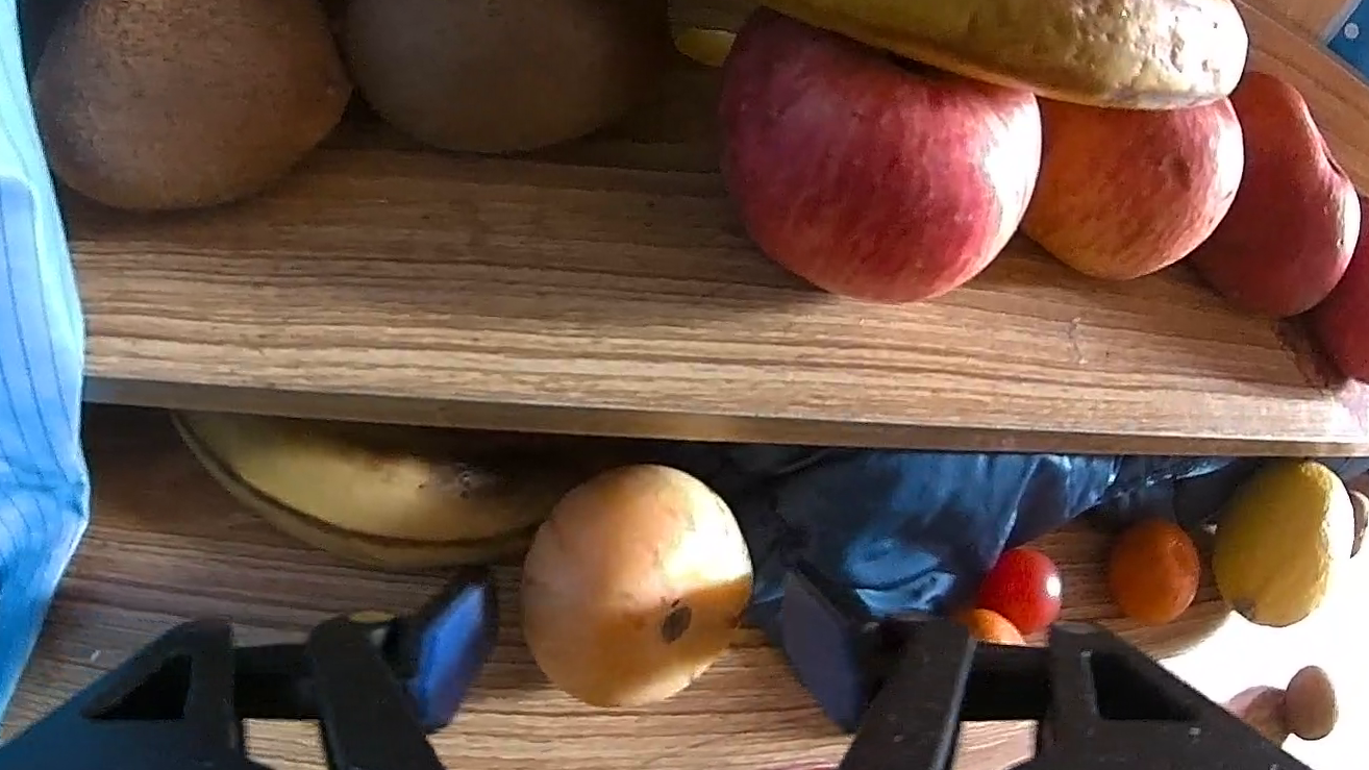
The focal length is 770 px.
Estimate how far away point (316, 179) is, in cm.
14.0
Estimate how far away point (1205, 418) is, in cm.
15.7
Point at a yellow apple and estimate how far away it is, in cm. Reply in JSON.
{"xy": [637, 585], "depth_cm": 14.0}
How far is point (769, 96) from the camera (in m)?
0.113
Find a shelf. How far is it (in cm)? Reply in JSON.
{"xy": [529, 319], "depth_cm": 13.5}
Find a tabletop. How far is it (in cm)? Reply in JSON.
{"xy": [217, 567], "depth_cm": 16.3}
